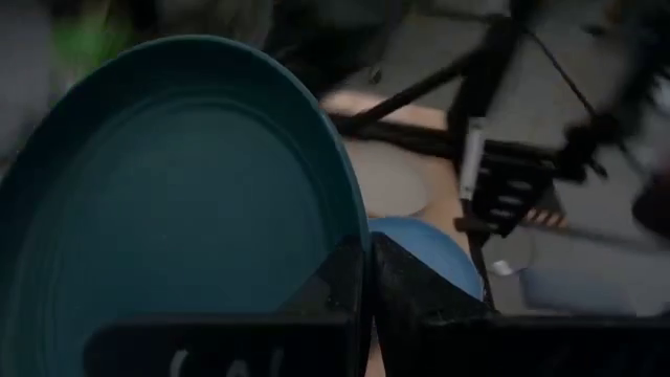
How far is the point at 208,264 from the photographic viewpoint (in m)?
0.142

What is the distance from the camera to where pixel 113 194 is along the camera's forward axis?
0.162 m

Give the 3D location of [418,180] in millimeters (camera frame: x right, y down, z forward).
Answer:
(152, -21, 640)

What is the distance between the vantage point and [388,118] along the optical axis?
2.483 feet

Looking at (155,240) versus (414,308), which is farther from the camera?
(155,240)

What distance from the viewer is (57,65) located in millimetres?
509

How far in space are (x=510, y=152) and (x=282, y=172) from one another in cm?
70.6

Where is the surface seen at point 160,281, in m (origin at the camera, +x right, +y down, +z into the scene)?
(-0.077, 0.039, 0.147)

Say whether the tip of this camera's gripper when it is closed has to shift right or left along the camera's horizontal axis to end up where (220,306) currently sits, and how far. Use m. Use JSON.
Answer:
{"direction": "left", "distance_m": 0.057}

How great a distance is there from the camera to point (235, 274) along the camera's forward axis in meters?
0.138

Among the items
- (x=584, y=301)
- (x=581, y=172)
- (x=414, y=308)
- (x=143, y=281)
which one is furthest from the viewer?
(x=584, y=301)

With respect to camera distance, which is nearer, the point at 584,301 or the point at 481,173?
the point at 481,173

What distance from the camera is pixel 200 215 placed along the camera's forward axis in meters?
0.148

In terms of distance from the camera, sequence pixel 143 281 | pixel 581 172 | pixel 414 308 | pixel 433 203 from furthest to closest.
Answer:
pixel 581 172, pixel 433 203, pixel 143 281, pixel 414 308

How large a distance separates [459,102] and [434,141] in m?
0.104

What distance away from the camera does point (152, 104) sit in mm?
161

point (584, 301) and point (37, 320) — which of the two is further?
point (584, 301)

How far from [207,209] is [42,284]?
0.094 meters

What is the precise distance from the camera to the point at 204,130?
6.02 inches

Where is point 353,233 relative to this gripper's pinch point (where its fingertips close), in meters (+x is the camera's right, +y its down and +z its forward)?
(-0.005, -0.005, 0.003)

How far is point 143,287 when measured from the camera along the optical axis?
0.148m

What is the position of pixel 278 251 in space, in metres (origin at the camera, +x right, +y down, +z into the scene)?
(-0.023, 0.024, 0.134)

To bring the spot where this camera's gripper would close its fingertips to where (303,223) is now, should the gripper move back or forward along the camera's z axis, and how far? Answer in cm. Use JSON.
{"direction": "forward", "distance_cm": 2.4}

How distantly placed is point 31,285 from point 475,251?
21.09 inches

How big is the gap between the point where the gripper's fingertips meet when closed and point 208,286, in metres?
0.073

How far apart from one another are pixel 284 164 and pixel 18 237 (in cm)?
14.0

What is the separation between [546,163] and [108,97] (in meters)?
0.785
